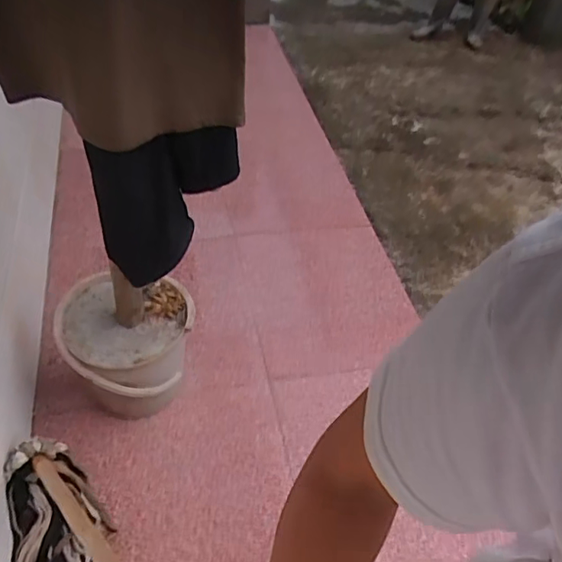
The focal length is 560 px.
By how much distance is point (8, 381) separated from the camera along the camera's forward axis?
1.183 m

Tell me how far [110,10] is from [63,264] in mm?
1124

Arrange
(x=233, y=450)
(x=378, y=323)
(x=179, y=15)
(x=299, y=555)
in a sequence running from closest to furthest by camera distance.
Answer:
(x=299, y=555), (x=179, y=15), (x=233, y=450), (x=378, y=323)

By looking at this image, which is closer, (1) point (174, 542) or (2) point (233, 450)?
(1) point (174, 542)

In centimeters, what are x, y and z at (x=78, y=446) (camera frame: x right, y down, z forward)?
(-46.8, 38.1, 129.6)

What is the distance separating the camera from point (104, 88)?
843mm

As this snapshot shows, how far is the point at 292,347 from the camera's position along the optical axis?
1.585 m

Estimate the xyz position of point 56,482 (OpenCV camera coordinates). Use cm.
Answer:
(-37.7, 34.0, 94.6)

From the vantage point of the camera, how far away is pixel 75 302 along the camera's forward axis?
1.312 m

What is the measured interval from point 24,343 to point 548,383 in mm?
1357

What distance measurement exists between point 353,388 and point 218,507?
1.800 feet

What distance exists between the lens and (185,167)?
3.195 feet

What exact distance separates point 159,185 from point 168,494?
2.244ft

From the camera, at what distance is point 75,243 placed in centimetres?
175.3

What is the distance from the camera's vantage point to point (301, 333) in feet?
5.351

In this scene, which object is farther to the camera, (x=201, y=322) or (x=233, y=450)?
(x=201, y=322)

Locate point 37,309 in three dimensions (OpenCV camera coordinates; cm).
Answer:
(-64.3, 7.6, 148.4)

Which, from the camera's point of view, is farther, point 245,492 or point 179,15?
point 245,492

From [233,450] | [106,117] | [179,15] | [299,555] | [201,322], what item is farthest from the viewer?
[201,322]

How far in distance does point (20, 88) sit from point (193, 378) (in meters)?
0.802

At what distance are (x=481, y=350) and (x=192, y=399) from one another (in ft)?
4.142

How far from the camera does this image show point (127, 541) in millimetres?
1166

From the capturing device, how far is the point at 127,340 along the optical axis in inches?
47.63
